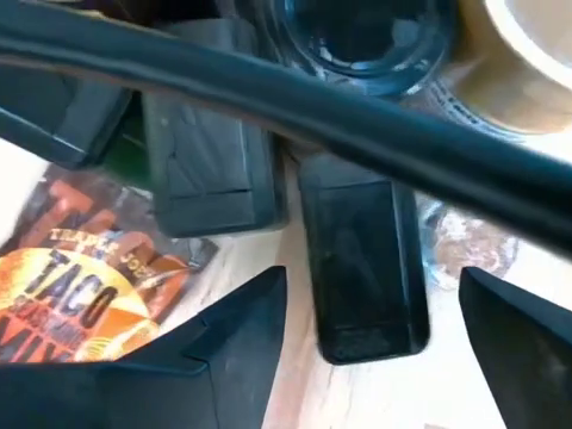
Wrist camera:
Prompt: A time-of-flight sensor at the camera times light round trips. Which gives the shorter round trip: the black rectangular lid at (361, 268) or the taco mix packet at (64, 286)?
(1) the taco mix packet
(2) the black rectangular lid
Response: (2)

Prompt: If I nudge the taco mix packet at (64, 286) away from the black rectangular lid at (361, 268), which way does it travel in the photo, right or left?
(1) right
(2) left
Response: (2)

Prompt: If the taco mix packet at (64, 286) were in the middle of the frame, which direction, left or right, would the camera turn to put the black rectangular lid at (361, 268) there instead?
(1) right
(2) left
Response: (1)

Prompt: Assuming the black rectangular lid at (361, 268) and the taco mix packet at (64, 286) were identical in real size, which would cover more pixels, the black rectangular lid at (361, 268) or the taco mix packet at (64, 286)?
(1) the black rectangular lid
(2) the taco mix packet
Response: (1)

